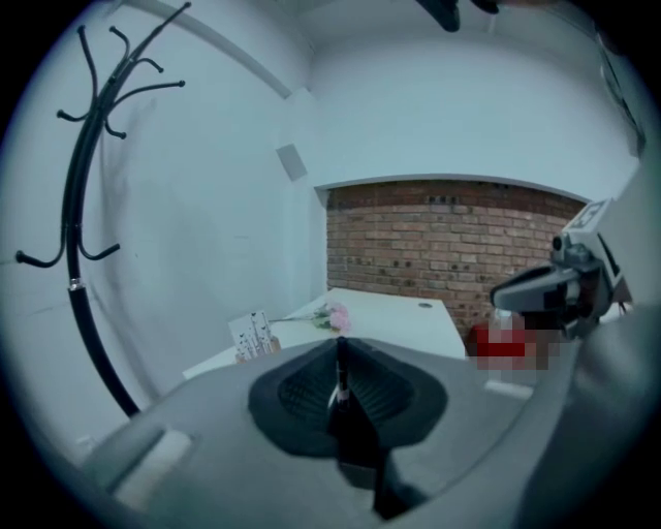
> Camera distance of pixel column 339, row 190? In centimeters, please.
105.2 cm
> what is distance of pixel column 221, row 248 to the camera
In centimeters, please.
59.4 cm
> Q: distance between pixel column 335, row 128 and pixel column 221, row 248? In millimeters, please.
992 mm
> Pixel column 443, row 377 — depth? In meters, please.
0.044 m
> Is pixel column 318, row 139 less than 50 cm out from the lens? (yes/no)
no
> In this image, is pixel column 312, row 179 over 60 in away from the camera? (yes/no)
no
